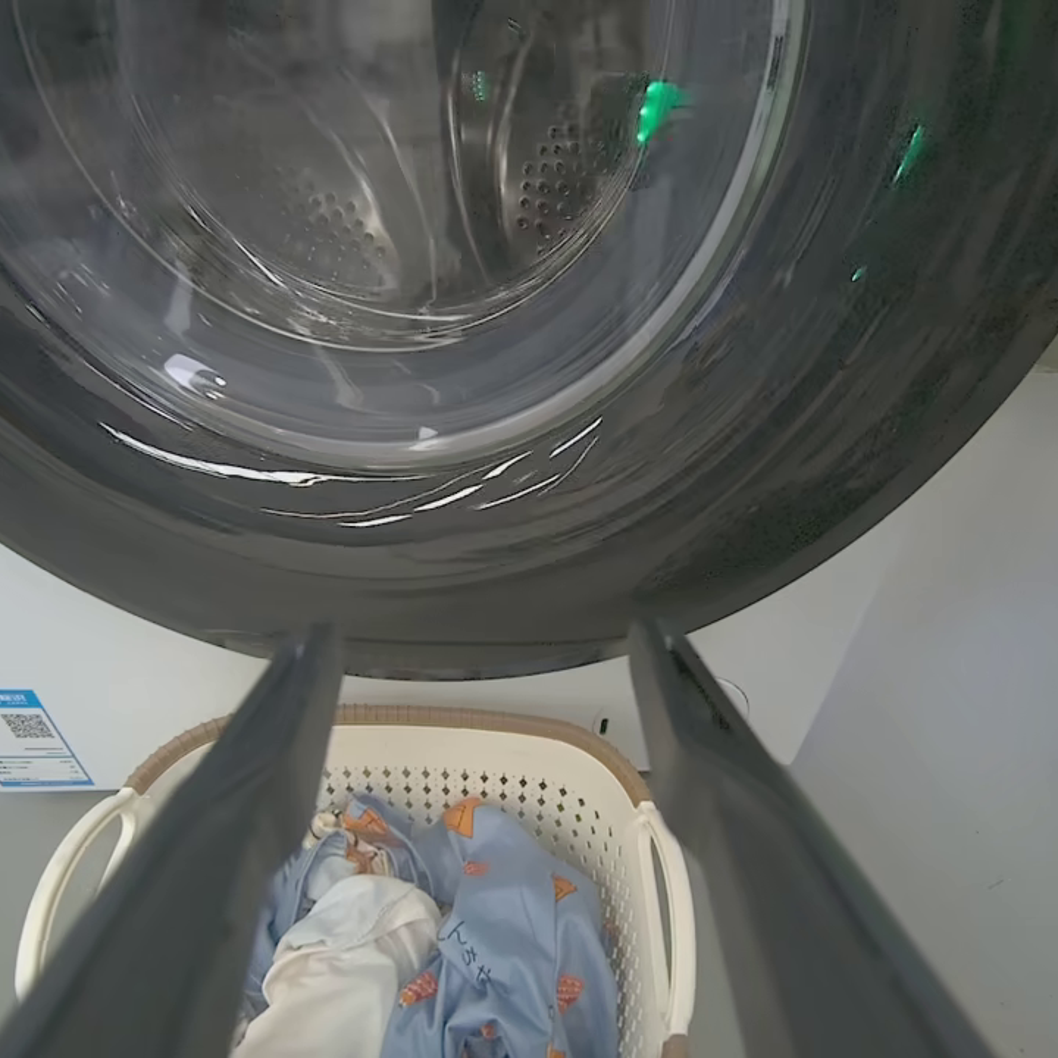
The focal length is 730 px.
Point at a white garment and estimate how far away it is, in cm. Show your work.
Position in the image: (354, 949)
Edges: (278, 948), (395, 1006)
Apparent span = √((395 - 278)² + (1006 - 948)²) = 131 px
Physical span ≈ 6.5 cm
Depth = focal length · physical span / apparent span = 730 · 6.5 / 131 = 36.2 cm
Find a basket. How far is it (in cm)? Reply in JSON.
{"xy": [413, 754], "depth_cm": 43.5}
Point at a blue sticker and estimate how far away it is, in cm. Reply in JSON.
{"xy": [2, 722], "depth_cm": 44.4}
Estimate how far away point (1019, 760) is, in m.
0.566
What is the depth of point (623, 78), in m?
0.274
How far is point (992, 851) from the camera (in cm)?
50.4
